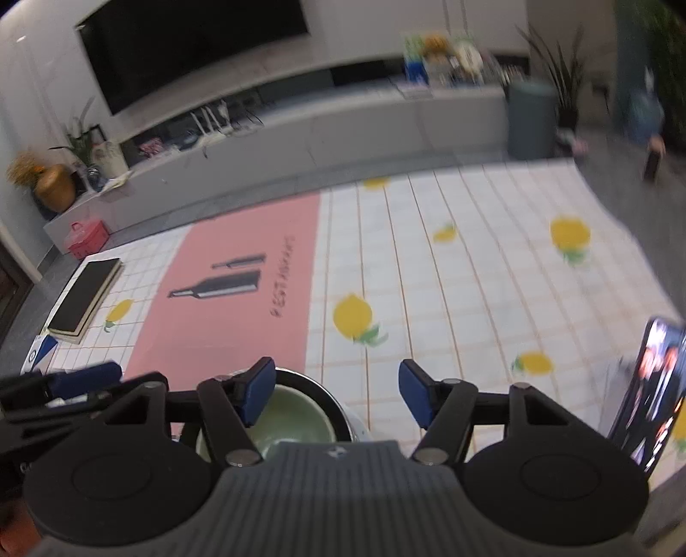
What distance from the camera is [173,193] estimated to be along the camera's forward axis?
1559mm

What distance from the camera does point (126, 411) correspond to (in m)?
0.07

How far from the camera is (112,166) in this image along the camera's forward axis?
1.55m

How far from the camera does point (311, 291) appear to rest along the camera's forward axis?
42.7 cm

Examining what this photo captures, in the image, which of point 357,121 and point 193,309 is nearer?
point 193,309

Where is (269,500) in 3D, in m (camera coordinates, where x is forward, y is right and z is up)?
(0.044, -0.012, -0.035)

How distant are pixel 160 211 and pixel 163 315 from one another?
148.3 centimetres

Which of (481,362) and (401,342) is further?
(401,342)

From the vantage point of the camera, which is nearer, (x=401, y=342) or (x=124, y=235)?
(x=401, y=342)

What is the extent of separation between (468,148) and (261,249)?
1.34 metres

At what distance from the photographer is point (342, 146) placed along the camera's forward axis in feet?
4.69

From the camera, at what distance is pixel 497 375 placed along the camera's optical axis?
29.3cm

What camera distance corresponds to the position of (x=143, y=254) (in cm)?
61.0

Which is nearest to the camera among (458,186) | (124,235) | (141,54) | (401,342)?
(401,342)

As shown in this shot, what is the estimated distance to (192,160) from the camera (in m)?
1.43

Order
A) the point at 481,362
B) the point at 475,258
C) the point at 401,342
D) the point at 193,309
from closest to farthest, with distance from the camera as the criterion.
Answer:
the point at 481,362 → the point at 401,342 → the point at 475,258 → the point at 193,309

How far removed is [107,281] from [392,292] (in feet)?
1.90

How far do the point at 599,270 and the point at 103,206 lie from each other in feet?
7.43

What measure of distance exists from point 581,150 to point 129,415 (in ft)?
5.93

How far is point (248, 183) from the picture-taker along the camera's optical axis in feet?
5.09

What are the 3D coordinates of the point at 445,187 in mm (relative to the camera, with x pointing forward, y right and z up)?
(527, 187, 179)

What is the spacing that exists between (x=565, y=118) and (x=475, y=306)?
1.58 m

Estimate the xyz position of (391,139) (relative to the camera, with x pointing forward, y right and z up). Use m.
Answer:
(1.404, 0.250, 0.709)
